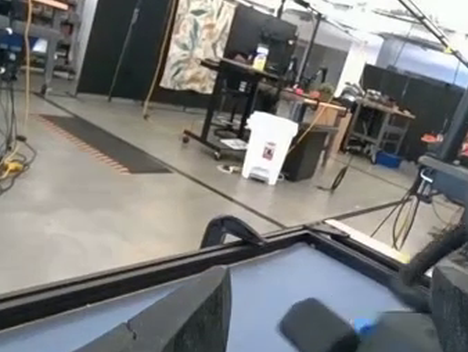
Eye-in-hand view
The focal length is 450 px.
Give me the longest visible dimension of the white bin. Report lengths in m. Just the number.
0.62
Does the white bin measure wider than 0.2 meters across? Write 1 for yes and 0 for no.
1
